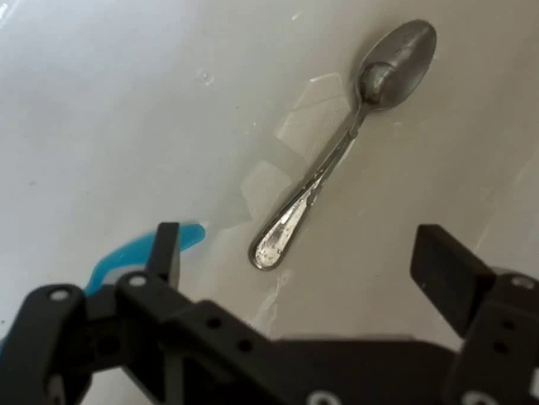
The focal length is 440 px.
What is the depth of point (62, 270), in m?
0.274
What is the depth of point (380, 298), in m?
0.315
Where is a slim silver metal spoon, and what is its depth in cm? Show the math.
Location: (334, 157)
Edge pixels: (248, 255), (428, 22)
Apparent span = sqrt((428 - 248)**2 + (255 - 22)**2) = 294 px
Actual span ~ 19.2 cm
Depth = focal length * actual span / apparent span = 440 * 19.2 / 294 = 28.7 cm
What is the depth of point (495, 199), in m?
0.325
